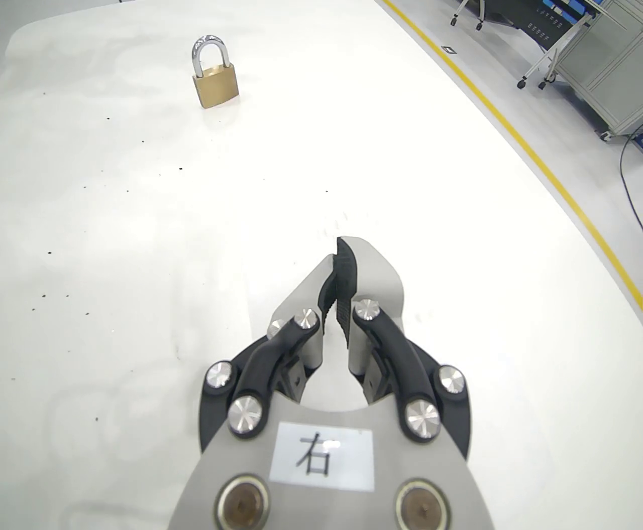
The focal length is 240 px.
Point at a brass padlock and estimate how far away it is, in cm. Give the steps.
Pixel: (216, 80)
Endpoints: (192, 76), (232, 63)
Apparent size = √((232 − 192)² + (76 − 63)²) = 42 px
True size ≈ 4.3 cm
Distance from the camera = focal length × true size / apparent size = 240 × 4.3 / 42 = 24.6 cm
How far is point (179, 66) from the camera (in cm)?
27.8
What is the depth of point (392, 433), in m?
0.054
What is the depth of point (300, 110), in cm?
27.2
